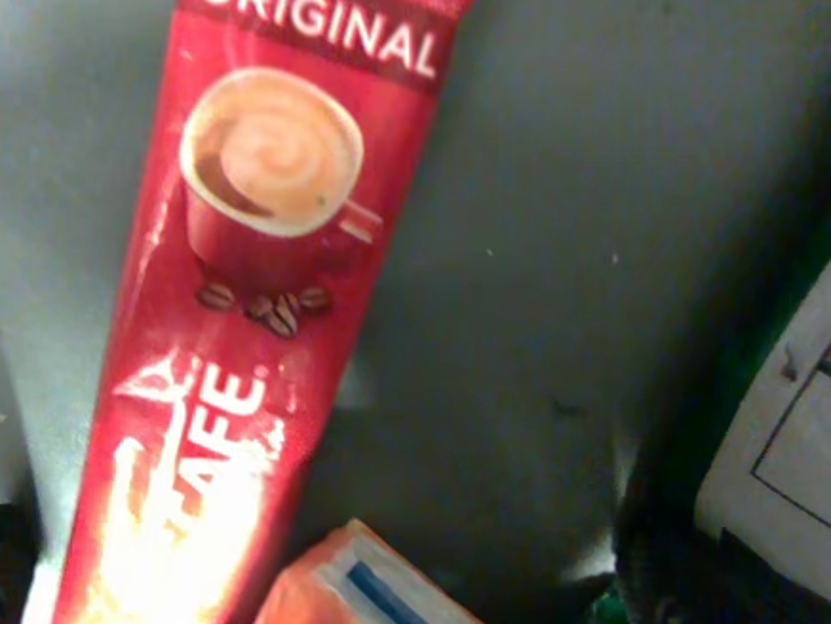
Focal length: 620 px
Does the right half of the photo contain less or more of the long red coffee packet at x=251, y=305 than the left half?
Answer: less
Would turning the camera right swing it toward or away from the long red coffee packet at x=251, y=305?
Answer: away from
